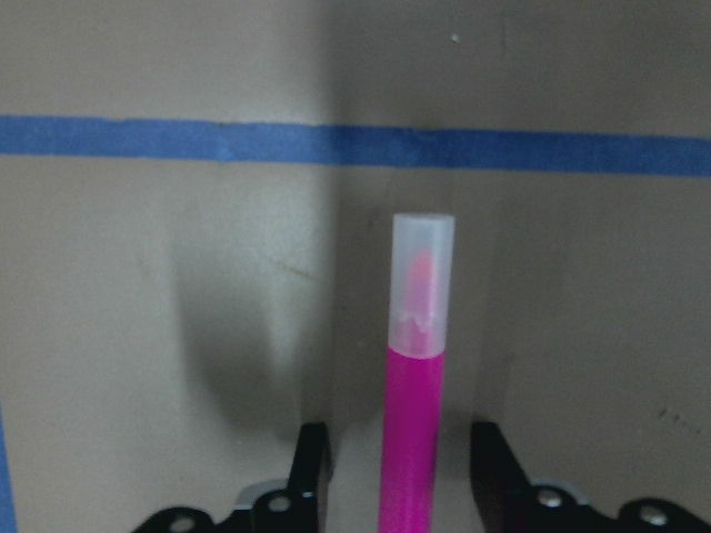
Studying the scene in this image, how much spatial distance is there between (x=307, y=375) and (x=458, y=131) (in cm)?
7.9

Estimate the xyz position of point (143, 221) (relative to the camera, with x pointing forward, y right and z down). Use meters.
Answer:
(0.138, -0.057, -0.013)

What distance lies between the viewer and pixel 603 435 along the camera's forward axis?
15.2 cm

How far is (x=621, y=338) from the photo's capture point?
5.71 inches

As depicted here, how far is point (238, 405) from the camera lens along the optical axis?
15.0 centimetres

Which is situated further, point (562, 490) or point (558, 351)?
point (558, 351)

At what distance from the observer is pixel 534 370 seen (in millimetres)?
147

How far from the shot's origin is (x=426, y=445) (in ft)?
0.463

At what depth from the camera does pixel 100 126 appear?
0.132 m

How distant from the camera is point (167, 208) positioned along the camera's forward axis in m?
0.137

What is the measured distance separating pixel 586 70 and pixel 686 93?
2.7 cm

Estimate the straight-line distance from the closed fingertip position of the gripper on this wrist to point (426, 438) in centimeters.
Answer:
2.3

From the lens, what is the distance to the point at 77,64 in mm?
129

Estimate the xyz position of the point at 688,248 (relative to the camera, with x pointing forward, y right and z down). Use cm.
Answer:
(13.9, 8.9, -0.6)

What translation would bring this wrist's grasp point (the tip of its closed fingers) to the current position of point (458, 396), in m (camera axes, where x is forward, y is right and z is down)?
(-0.011, 0.016, -0.020)

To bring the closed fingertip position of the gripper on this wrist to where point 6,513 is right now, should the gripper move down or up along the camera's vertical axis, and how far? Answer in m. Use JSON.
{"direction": "down", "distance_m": 0.018}

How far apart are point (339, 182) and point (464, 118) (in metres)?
0.036

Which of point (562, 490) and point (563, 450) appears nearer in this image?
point (562, 490)

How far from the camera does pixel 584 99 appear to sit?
0.131m

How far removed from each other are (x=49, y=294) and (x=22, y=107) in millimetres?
50

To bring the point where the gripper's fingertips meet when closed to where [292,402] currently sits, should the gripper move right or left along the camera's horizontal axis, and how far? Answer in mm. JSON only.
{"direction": "left", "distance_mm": 31}

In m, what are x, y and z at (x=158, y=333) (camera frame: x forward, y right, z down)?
(0.145, -0.056, 0.018)

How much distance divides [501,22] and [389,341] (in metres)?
0.085

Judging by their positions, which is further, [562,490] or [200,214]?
[200,214]
